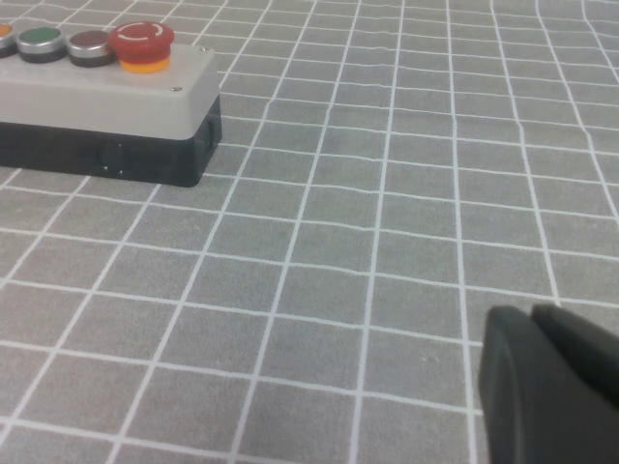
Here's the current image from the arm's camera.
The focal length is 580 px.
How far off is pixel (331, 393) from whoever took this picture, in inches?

I'd say 10.3 inches.

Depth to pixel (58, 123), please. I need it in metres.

It's 0.367 metres away.

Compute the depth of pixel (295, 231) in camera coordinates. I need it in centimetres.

It's 35.0 centimetres away.

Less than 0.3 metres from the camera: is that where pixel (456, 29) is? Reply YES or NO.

NO.

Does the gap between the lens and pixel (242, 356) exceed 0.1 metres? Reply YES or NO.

YES.

